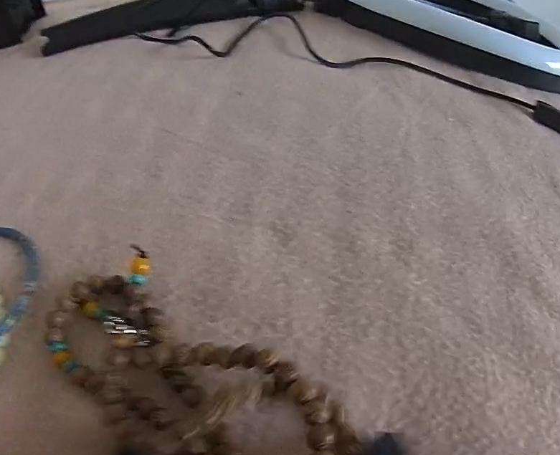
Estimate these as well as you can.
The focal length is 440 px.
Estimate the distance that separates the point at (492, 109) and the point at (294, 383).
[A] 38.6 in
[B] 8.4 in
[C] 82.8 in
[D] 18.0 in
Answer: B
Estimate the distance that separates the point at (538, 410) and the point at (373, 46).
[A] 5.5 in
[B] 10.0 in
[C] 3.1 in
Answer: B
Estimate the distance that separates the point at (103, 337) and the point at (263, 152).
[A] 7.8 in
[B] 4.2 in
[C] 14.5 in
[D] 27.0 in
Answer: B
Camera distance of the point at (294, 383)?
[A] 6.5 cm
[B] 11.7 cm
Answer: B
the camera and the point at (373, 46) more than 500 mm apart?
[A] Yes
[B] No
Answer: B
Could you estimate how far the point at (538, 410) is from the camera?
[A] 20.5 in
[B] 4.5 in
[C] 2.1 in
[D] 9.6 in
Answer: B
